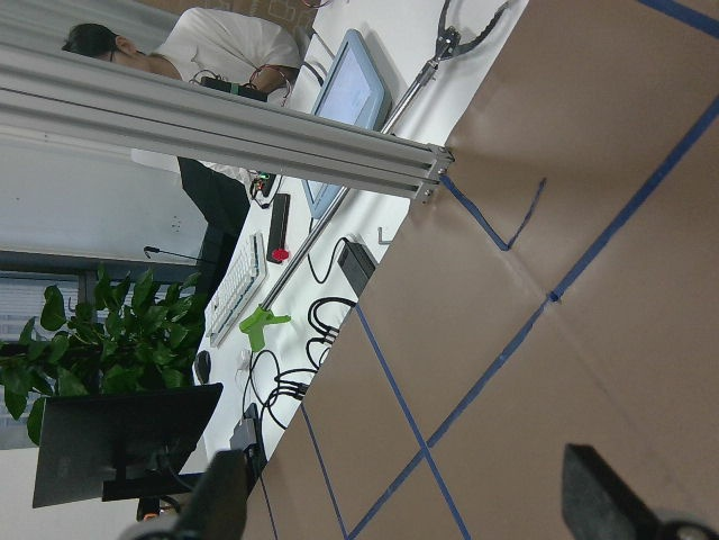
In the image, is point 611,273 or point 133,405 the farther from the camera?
point 133,405

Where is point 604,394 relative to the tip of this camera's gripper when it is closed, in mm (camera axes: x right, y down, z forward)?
(188, 44, 269)

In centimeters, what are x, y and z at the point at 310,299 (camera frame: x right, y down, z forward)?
(-10.4, 6.0, 106.4)

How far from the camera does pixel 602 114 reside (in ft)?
1.474

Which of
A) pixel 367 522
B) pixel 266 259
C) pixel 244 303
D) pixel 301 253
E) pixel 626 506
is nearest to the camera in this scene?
pixel 626 506

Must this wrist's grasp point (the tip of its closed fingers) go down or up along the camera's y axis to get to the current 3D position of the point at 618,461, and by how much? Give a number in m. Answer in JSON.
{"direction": "down", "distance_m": 0.095}

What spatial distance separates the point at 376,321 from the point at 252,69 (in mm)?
1000

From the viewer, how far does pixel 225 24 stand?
56.62 inches

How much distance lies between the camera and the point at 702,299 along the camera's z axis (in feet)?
1.217

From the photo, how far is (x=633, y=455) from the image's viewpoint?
405mm

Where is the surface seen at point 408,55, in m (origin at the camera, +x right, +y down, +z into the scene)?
(0.074, -0.341, 0.833)

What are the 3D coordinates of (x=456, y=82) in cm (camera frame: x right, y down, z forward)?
(13.2, -26.0, 72.6)

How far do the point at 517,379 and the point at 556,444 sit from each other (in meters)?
0.069

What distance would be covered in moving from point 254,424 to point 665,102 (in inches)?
42.42

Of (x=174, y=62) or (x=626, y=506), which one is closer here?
(x=626, y=506)

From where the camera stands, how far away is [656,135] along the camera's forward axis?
0.408 meters

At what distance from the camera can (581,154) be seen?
0.464 meters

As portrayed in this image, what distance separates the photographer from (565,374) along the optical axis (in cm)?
46.1

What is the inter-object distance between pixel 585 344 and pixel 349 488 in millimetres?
445

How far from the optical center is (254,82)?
49.39 inches

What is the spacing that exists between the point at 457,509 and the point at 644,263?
0.327m

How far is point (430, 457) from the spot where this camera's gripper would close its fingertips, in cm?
47.8

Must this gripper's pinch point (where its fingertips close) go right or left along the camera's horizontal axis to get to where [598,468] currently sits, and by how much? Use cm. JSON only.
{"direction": "right", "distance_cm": 4.6}

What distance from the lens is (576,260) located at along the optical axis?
1.512ft

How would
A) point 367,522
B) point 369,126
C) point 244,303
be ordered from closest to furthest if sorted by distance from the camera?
point 367,522
point 369,126
point 244,303

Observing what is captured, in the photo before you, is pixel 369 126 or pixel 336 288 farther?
pixel 336 288

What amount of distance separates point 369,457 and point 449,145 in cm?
42.4
